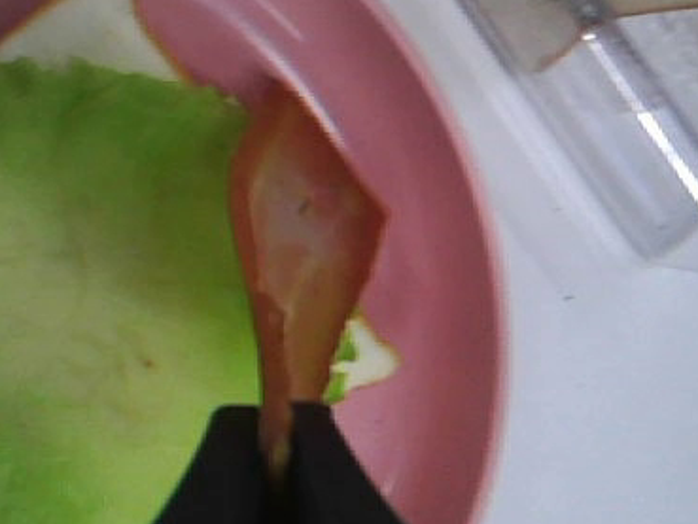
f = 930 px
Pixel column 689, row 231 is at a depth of 10.4 in.
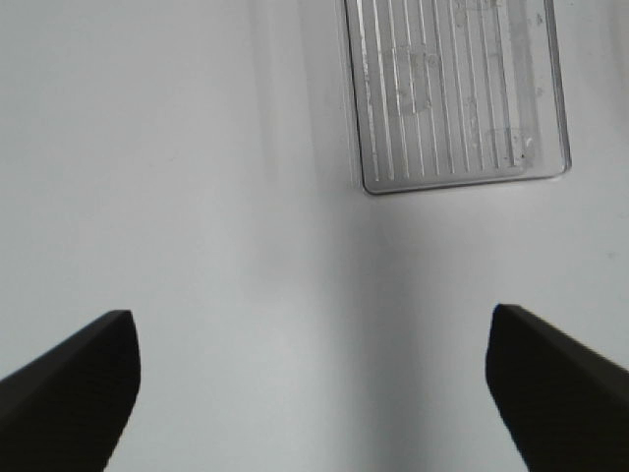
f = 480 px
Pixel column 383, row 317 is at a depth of 13.9 in.
